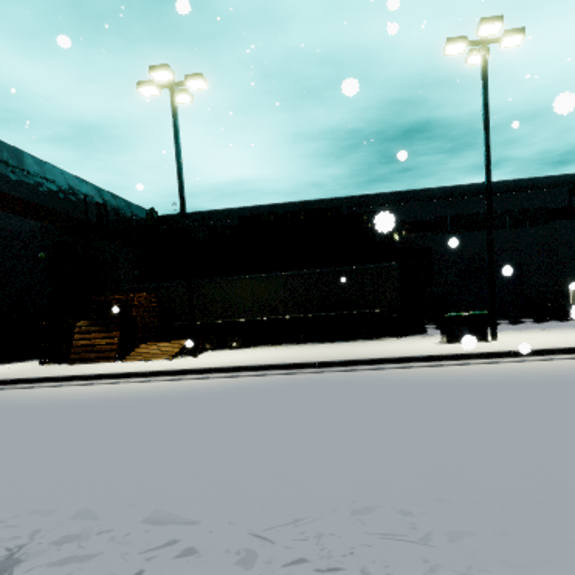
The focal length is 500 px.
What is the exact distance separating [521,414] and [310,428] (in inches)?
105

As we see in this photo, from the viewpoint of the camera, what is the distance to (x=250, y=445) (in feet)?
17.7

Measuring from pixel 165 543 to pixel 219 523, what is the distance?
399mm

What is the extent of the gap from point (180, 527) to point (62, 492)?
5.31 ft

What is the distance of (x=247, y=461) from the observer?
4763 millimetres

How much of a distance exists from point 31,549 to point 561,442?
465 centimetres

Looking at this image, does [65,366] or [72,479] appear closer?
[72,479]

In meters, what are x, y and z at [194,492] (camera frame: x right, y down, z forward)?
(-0.77, 1.71, 3.94)

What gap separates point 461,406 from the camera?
681 centimetres

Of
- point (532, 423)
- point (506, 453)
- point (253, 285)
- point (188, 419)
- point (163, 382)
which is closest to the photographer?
point (506, 453)

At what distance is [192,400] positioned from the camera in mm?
9303

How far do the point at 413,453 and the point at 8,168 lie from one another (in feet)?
91.7

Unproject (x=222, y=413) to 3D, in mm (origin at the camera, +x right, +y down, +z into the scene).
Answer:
(-1035, 2036, 7730)

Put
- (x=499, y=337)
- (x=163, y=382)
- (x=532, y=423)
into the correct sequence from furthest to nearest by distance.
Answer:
(x=499, y=337) → (x=163, y=382) → (x=532, y=423)

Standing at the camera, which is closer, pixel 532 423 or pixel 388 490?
pixel 388 490

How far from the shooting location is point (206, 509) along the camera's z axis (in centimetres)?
352

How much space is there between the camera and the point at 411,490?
360cm

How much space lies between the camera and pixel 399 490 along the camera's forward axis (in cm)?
361

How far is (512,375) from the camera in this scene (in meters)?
9.59

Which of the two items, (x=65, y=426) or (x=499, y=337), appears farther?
(x=499, y=337)

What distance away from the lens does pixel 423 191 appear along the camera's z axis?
4065 centimetres

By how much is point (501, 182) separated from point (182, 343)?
30156 millimetres

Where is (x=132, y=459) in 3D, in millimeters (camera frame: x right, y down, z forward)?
(-1672, 1877, 5190)
